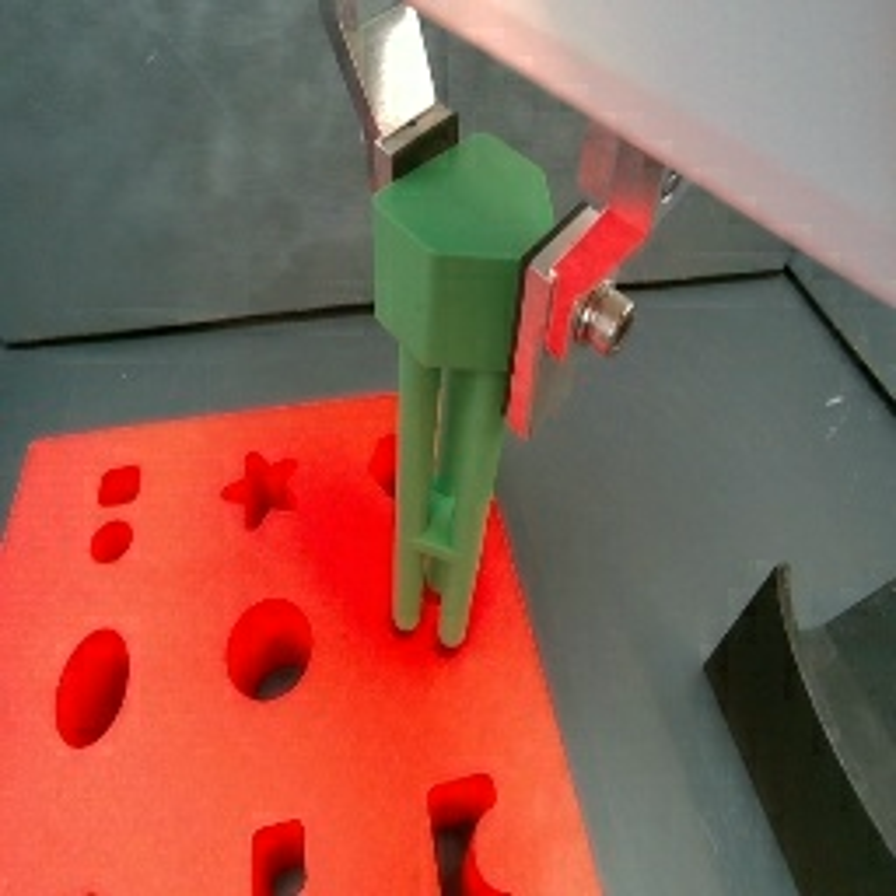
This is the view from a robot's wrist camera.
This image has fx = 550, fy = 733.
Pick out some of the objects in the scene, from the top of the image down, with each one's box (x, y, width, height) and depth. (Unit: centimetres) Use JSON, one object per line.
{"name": "red board with holes", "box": [0, 399, 598, 497], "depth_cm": 22.2}
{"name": "black curved plastic part", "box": [707, 567, 189, 329], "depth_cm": 23.0}

